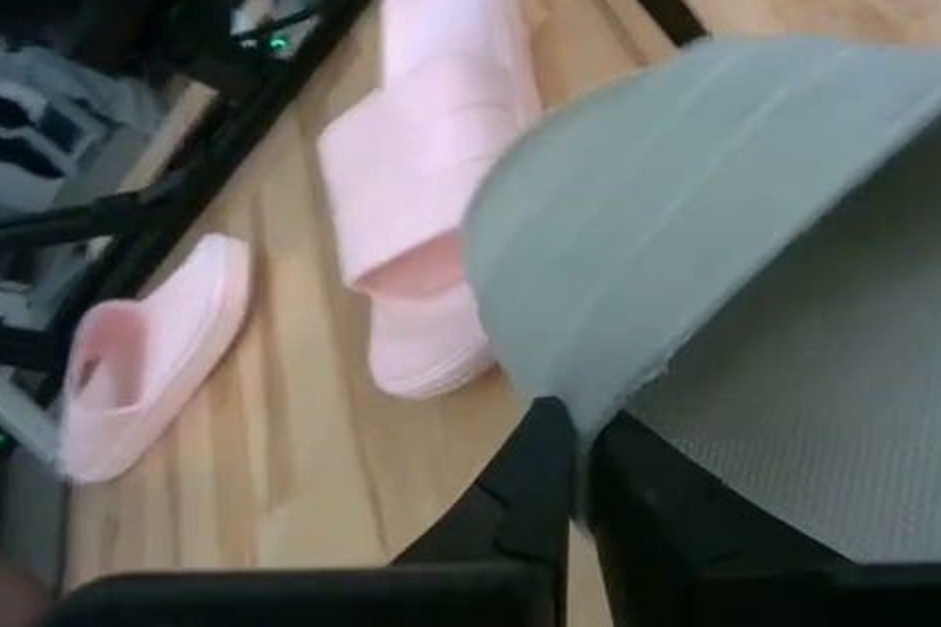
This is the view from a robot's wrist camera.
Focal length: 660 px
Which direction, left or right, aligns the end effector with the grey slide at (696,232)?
right
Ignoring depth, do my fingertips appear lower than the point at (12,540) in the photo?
no
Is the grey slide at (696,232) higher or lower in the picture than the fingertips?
higher
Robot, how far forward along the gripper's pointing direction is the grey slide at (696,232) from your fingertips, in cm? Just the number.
0.6
